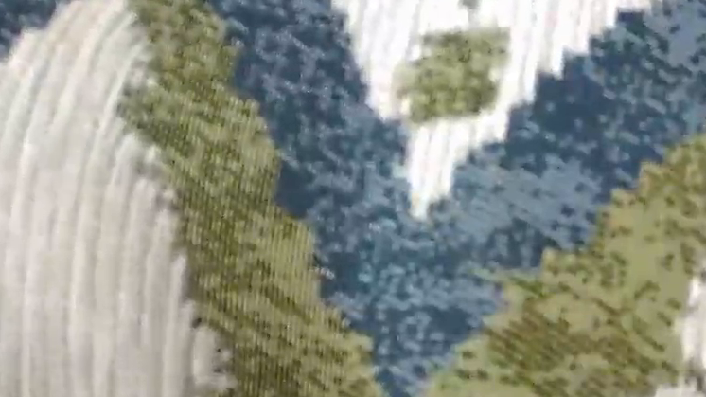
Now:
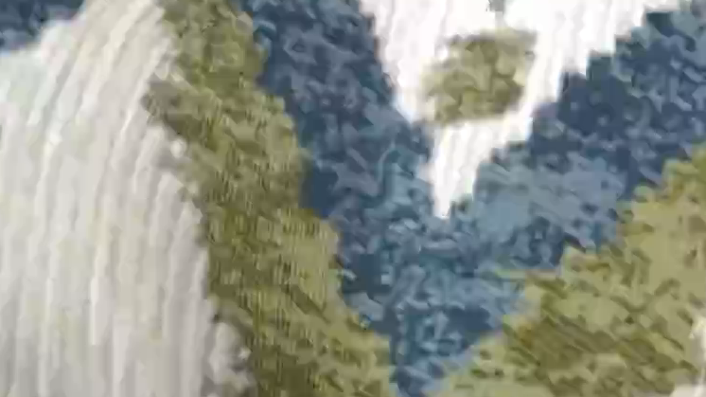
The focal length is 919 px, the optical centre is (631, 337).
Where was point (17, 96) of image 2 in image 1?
out of view
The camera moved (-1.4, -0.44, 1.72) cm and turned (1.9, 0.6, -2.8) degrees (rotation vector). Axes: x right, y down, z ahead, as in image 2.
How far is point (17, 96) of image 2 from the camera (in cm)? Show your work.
Match in image 1: out of view, so can't triangulate
Depth by eye: about 10.2 cm
